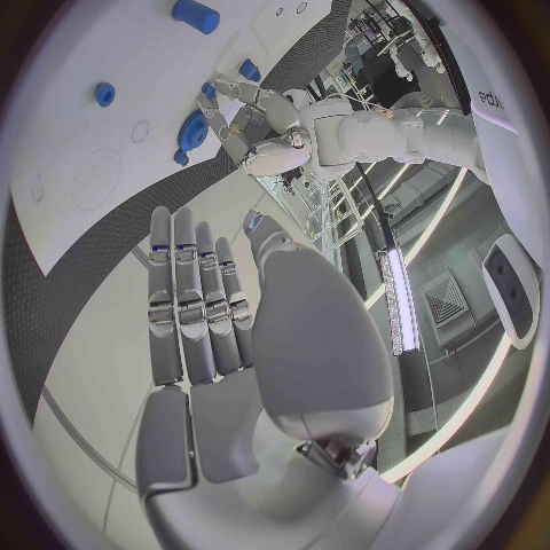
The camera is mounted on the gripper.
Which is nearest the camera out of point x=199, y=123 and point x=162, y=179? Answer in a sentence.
In the comparison between point x=199, y=123 and point x=162, y=179, the closer to the camera is point x=199, y=123.
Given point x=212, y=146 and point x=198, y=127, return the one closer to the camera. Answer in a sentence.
Comparing point x=212, y=146 with point x=198, y=127, the nearer to the camera is point x=198, y=127.
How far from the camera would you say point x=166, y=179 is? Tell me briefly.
The camera's distance to point x=166, y=179 comes out to 23.5 cm.
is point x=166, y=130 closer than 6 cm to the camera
no
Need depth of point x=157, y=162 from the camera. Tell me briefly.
Along the camera's viewing axis, point x=157, y=162 is 17.5 cm out.
